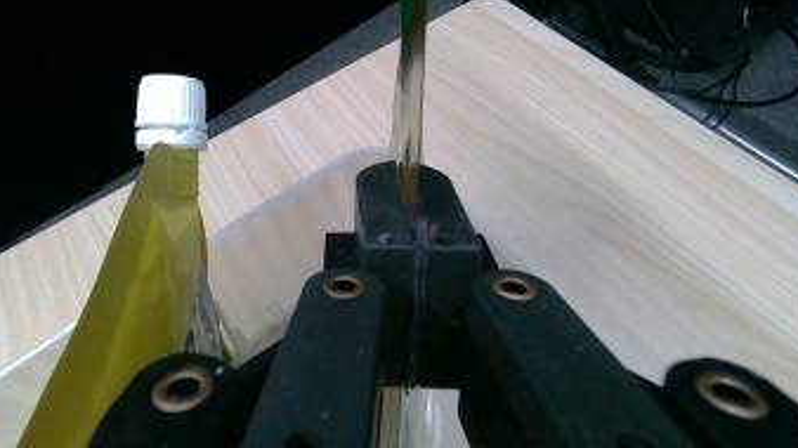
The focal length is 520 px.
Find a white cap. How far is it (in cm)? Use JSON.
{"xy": [168, 112], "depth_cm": 13.7}
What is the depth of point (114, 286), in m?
0.080
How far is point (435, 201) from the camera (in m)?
0.093
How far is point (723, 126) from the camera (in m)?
1.150
